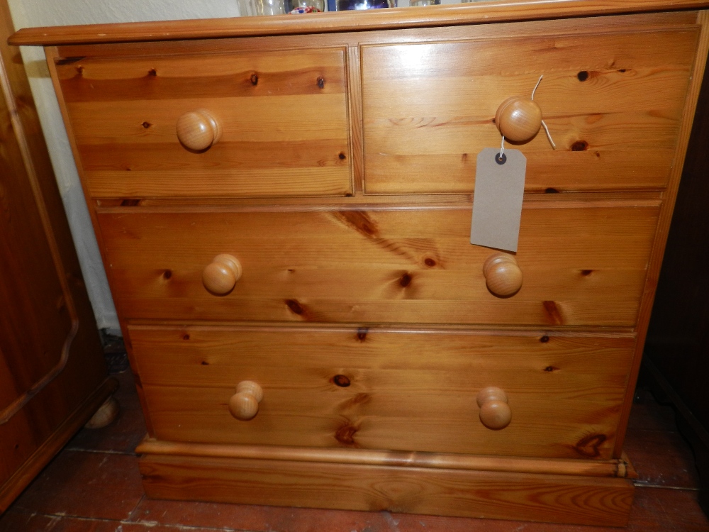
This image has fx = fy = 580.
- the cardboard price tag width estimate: 5.8cm.
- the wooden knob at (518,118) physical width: 5.0cm.
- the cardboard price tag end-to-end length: 11.9cm.
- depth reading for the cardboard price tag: 70.4cm.
